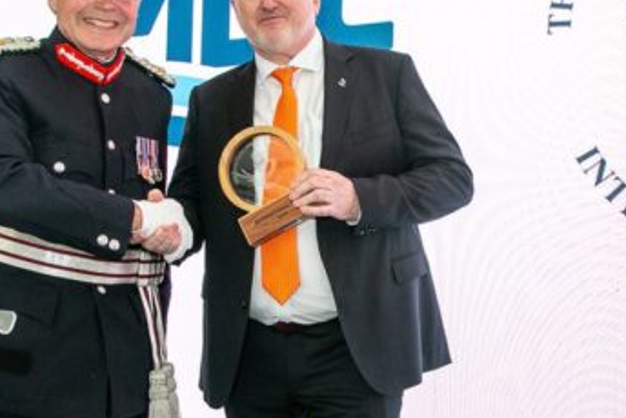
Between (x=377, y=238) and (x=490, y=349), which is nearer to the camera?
(x=377, y=238)

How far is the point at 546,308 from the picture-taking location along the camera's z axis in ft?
8.85

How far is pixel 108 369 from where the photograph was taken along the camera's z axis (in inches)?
85.1

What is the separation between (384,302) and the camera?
7.40 feet

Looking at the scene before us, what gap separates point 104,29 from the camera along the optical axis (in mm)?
2270

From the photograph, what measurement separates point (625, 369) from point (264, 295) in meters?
0.86

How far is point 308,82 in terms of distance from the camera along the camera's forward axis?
95.7 inches

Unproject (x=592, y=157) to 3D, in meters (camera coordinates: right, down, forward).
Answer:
(0.65, -0.12, 2.63)

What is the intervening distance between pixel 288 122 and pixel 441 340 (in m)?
0.55

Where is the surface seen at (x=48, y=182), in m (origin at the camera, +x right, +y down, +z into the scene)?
(-0.46, -0.04, 2.07)

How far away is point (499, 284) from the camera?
2.79 metres

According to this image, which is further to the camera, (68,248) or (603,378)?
(603,378)

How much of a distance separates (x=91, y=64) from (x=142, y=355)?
1.86ft

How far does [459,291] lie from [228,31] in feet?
3.51

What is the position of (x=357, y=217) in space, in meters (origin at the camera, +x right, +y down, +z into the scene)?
(0.09, 0.02, 2.16)

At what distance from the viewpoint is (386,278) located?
7.43 ft

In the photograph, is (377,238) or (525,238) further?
(525,238)

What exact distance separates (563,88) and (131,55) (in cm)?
100

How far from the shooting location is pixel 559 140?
2.70 m

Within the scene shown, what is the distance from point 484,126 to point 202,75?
98 centimetres

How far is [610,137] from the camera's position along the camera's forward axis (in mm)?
2604
